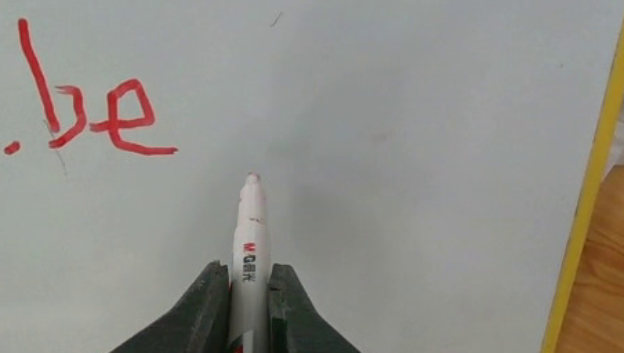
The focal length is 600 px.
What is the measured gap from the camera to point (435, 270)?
0.242 meters

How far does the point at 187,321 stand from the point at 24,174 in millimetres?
137

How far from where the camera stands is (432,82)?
20.0 cm

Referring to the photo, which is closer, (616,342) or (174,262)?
(174,262)

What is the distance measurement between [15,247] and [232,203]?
3.46 inches

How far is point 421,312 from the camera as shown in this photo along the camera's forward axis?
0.254m

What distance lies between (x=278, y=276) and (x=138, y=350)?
0.049 m

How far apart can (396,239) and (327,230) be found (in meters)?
0.027

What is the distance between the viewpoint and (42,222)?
219mm

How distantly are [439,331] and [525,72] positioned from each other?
0.393 ft

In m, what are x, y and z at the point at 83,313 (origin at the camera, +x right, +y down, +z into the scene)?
(-0.097, 0.058, 0.243)

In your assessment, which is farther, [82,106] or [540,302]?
[540,302]

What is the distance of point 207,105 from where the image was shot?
19.9 centimetres

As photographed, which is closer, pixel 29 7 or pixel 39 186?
pixel 29 7

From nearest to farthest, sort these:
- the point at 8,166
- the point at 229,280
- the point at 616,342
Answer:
1. the point at 229,280
2. the point at 8,166
3. the point at 616,342

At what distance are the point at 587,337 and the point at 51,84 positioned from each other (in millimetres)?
283

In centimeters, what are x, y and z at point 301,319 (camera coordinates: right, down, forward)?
(-0.2, 2.5, 10.5)

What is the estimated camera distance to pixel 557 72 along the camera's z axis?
201 millimetres

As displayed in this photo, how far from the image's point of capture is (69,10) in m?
0.181

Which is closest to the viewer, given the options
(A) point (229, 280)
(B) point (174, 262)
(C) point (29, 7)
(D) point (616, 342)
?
(A) point (229, 280)

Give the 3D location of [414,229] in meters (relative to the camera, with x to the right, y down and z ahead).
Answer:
(0.039, 0.021, 0.231)

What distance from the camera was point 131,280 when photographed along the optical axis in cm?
23.6

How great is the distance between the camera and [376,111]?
204mm
